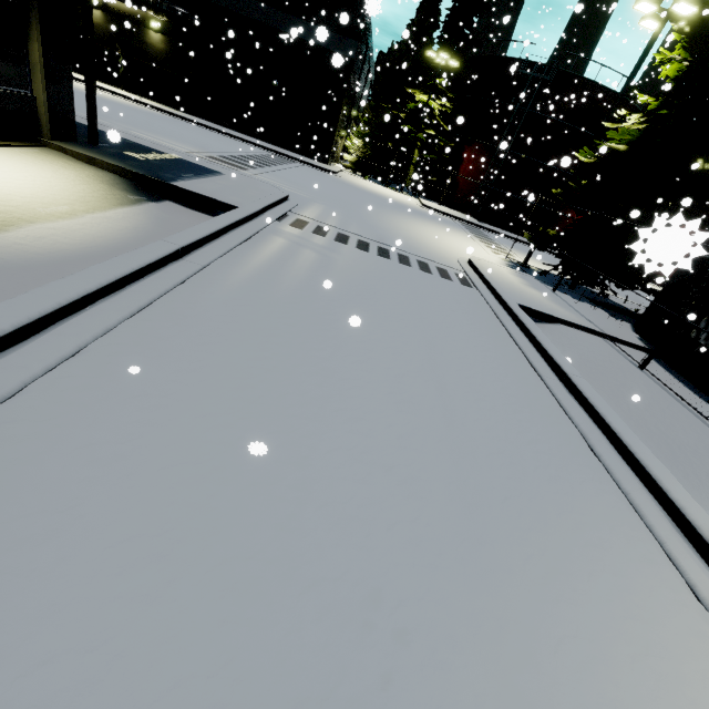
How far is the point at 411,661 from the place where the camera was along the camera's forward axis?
2.27 meters

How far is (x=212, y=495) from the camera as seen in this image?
9.09 ft

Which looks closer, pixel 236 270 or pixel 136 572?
pixel 136 572

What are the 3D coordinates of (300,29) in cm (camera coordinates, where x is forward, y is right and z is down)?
(1261, -191, -1157)

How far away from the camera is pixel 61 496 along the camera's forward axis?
7.95ft

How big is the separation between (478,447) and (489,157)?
1389 inches

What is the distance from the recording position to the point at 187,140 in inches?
733

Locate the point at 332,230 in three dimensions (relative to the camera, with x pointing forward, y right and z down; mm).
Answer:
(11750, -716, -4094)

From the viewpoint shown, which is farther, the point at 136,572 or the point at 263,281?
the point at 263,281

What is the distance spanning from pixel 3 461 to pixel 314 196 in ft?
52.3

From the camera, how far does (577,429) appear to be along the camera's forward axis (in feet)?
18.1

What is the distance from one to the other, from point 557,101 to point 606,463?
35211 millimetres

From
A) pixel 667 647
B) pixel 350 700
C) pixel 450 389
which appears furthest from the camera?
pixel 450 389

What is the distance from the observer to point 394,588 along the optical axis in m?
2.62

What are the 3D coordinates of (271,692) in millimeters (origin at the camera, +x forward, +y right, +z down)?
(1943, -452, 1855)

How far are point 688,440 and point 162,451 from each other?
875cm

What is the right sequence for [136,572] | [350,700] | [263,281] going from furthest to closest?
1. [263,281]
2. [136,572]
3. [350,700]

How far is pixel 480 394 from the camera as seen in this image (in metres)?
5.51

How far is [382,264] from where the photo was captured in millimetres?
10180

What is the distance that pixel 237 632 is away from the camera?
6.94ft

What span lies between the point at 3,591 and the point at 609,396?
9524 mm

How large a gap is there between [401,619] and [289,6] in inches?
1420
